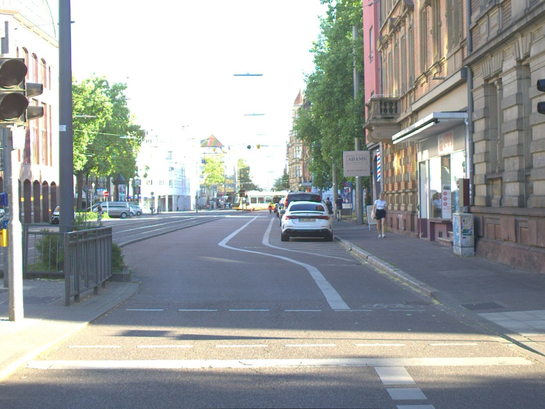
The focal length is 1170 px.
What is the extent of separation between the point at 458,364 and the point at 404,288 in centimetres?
994

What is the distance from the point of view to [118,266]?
20.0 meters

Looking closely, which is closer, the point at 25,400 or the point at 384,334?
the point at 25,400

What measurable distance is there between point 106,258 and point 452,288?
5476 millimetres

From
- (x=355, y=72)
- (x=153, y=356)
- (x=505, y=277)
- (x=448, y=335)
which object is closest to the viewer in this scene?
(x=153, y=356)

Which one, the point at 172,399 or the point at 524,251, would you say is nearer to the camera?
the point at 172,399

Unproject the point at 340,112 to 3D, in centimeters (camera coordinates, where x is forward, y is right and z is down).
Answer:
(6889, 402, -537)

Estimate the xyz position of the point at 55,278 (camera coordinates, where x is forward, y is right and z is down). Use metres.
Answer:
(20.42, -3.79, 1.28)

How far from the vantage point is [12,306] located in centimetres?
1534

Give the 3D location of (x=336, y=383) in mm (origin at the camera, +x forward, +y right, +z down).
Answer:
(9213, 507, 1407)

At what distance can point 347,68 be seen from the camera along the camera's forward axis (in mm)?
66768

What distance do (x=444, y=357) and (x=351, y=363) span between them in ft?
3.38

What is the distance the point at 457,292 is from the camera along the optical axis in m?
17.8

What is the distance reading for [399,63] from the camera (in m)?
49.3

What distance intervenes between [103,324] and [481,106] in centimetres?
1695

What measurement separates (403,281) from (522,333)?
30.8 feet

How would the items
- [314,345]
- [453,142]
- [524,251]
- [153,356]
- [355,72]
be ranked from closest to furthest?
[153,356], [314,345], [524,251], [453,142], [355,72]

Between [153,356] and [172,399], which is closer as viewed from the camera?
[172,399]

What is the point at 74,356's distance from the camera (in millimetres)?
10932

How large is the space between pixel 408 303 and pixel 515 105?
9171 mm

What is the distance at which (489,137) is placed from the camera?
27875 mm

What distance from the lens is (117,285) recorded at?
19627mm

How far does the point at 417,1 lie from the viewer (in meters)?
40.7
